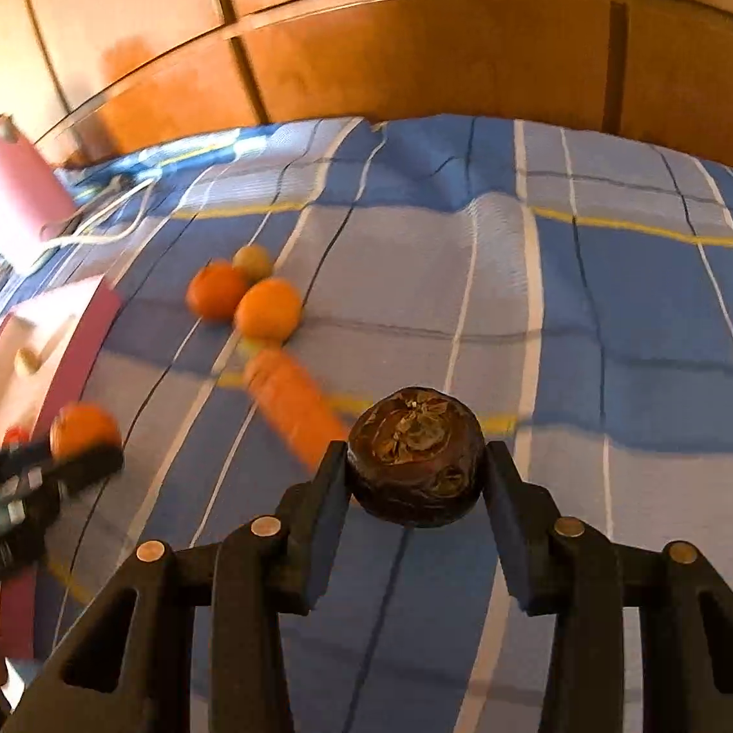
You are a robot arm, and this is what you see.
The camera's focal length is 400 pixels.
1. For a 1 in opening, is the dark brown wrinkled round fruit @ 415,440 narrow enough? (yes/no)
no
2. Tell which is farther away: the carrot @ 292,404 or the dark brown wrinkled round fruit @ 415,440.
I'd go with the carrot.
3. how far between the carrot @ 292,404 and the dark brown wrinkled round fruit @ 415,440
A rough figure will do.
roughly 3 in
